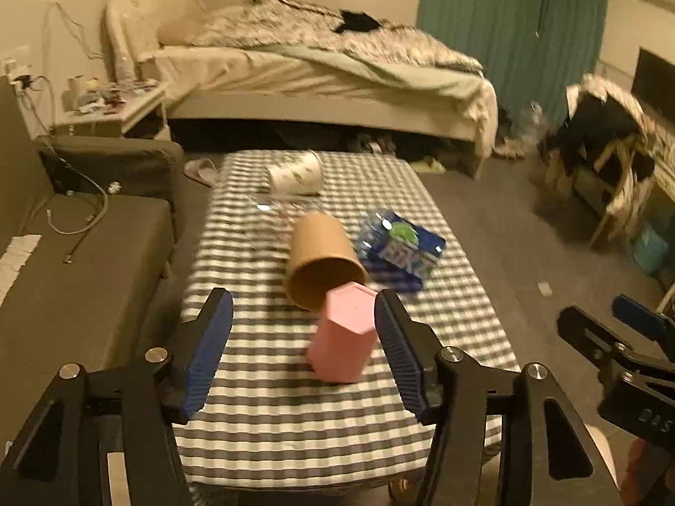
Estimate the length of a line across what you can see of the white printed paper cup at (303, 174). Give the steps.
True size ~ 8.6 cm
Edge pixels: (269, 177), (323, 173)
Size in the image = sqrt((323 - 269)**2 + (177 - 173)**2) = 54 px
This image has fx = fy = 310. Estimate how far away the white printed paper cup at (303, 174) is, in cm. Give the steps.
Depth = focal length * true size / size in the image = 310 * 8.6 / 54 = 49.4 cm
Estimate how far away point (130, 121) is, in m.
1.00
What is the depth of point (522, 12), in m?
2.19
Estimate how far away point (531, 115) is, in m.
2.08
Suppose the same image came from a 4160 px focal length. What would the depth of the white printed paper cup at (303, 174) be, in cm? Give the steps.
Depth = focal length * true size / size in the image = 4160 * 8.6 / 54 = 662.5 cm
